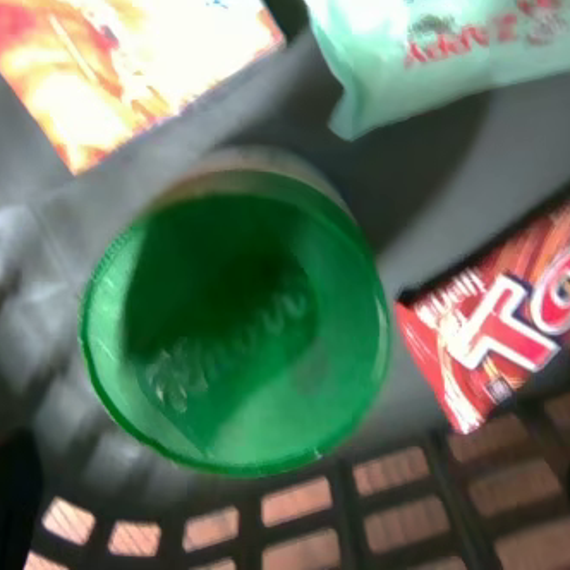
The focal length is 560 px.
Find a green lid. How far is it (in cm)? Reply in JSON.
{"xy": [234, 327], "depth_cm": 11.6}
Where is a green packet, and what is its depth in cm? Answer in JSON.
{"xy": [443, 26], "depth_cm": 15.6}
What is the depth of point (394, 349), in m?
0.207
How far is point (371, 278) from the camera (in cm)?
11.3
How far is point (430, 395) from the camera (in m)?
0.208
